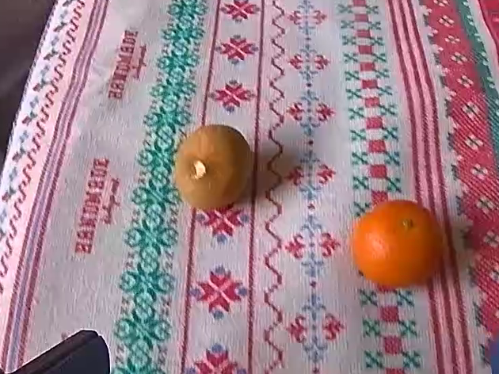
Question: Taking the lone tan fruit at (215, 166) as reference, does the lone mandarin at (397, 241) lie to the right or left of it in the picture?
Answer: Right

Question: Is the lone tan fruit at (215, 166) too big across to fit between gripper fingers set to 50 millimetres?
Answer: Nope

Question: Suppose the fingers open to 20 millimetres. Is the lone mandarin at (397, 241) too wide to slip between them?
Answer: Yep

Question: Using the lone mandarin at (397, 241) as the anchor, which vertical direction in the image is the lone tan fruit at (215, 166)? Answer up or down.
Answer: Up

